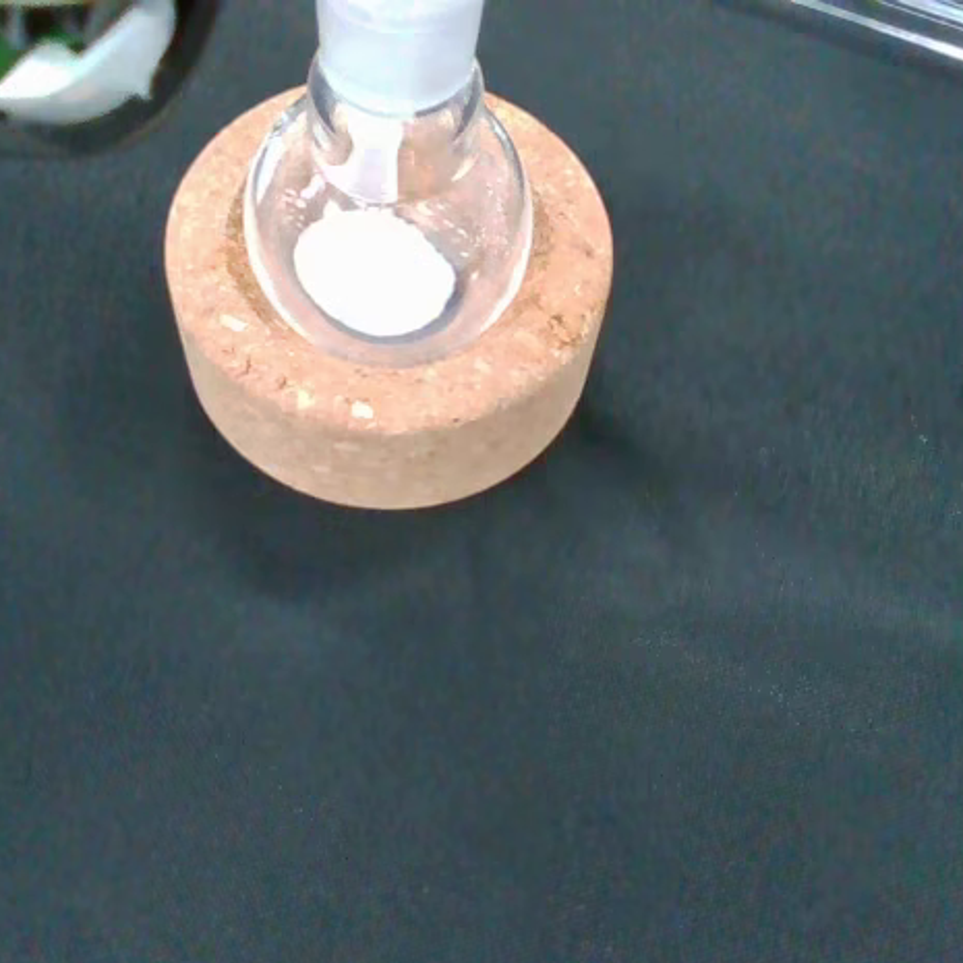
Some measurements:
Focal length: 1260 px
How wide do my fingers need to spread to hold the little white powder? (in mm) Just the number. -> 25
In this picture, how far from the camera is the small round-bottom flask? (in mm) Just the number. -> 204
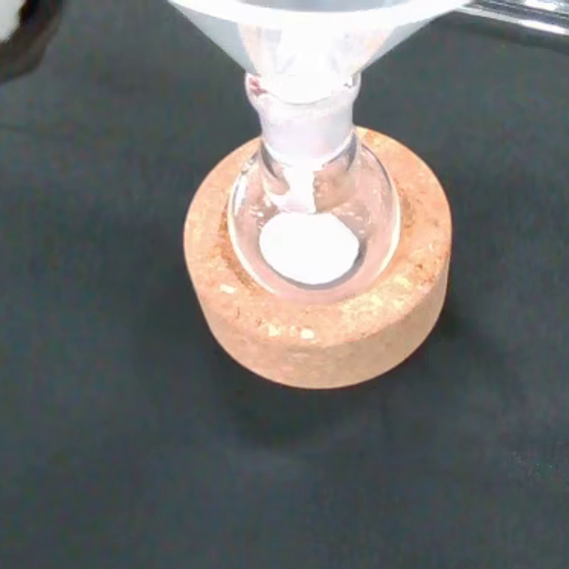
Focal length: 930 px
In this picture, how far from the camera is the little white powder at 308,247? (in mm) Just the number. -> 262
